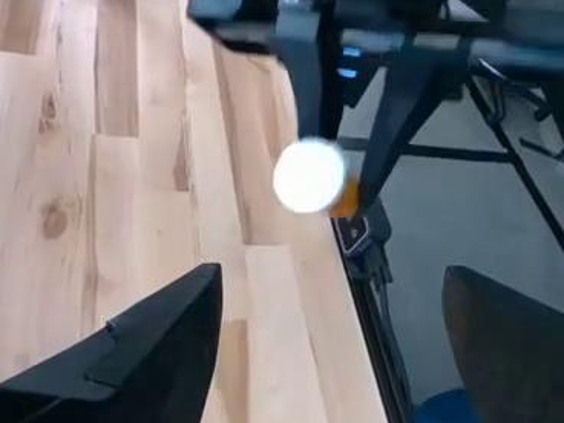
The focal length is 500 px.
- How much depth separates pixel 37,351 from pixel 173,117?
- 16.9 centimeters
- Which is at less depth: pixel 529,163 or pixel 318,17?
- pixel 318,17
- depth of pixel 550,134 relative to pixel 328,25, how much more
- 214.1 centimeters
